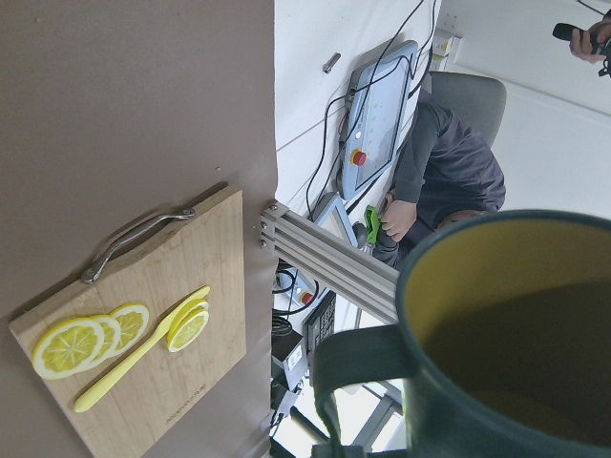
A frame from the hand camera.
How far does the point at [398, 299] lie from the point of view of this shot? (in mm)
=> 116
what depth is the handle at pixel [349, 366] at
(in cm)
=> 11.3
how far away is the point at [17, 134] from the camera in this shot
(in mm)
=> 275
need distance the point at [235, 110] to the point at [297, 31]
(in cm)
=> 25.2
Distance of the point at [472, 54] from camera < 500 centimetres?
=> yep
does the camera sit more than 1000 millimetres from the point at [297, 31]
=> nope
